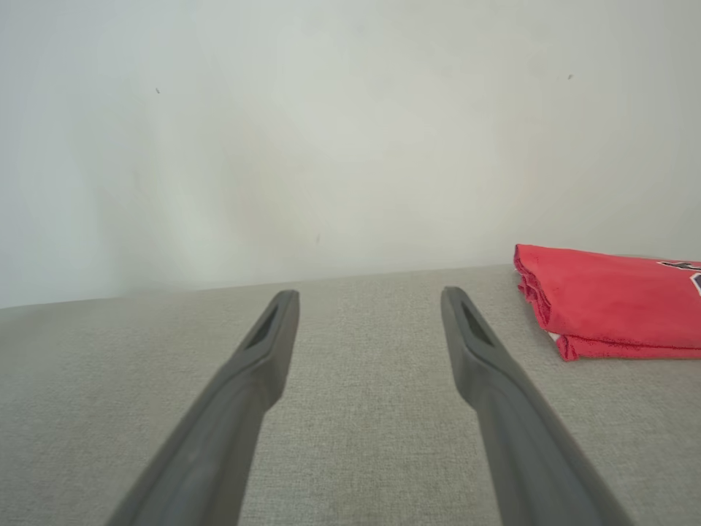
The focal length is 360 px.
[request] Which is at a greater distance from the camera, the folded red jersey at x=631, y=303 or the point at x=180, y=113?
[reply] point at x=180, y=113
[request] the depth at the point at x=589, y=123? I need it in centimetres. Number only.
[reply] 47.8
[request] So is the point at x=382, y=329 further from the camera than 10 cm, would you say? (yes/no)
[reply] Yes.
